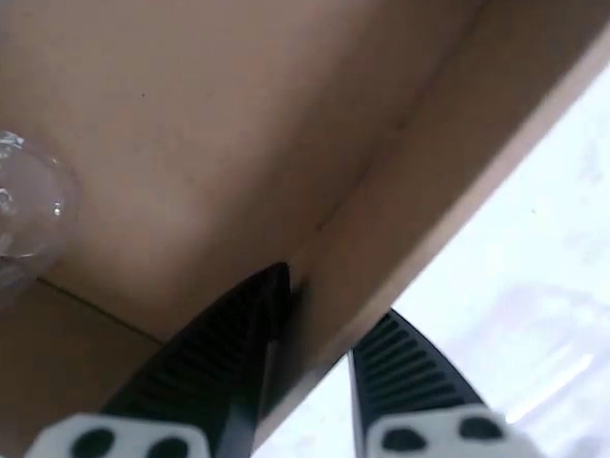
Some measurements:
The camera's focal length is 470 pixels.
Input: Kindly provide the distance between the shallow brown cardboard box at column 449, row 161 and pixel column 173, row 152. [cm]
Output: The distance is about 8.2 cm.
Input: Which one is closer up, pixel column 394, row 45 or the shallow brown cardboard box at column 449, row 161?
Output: Looks like the shallow brown cardboard box at column 449, row 161.
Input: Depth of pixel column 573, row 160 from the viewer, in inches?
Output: The camera is 5.1 in from pixel column 573, row 160.
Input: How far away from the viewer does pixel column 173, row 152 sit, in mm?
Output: Close to 138 mm.
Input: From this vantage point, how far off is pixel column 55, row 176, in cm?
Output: Roughly 14.0 cm from the viewpoint.
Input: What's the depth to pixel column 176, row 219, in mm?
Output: Roughly 147 mm from the viewpoint.
